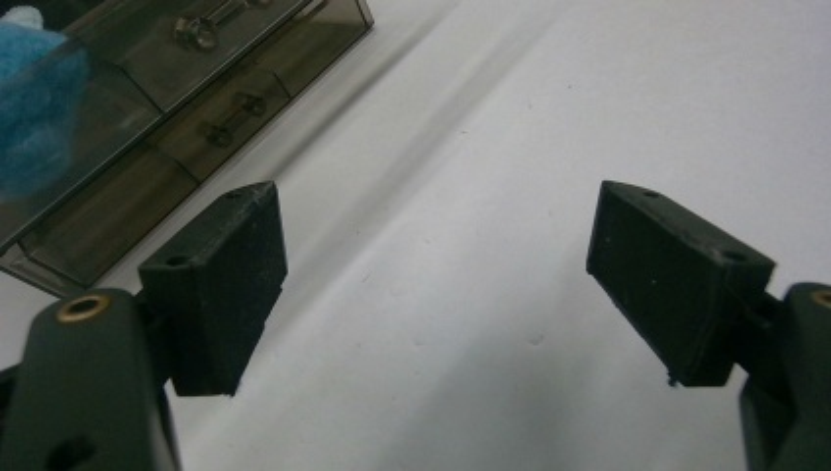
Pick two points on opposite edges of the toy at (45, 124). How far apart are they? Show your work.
True size ≈ 4.9 cm
Edge pixels: (45, 30), (45, 187)
Size in the image = 187 - 30 = 157 px
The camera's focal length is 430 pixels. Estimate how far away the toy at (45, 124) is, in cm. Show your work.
Distance from the camera = focal length * true size / size in the image = 430 * 4.9 / 157 = 13.4 cm
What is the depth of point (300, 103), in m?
0.251
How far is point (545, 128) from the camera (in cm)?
17.6
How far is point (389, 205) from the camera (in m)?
0.178
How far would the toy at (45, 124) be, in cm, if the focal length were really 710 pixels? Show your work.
Distance from the camera = focal length * true size / size in the image = 710 * 4.9 / 157 = 22.2 cm
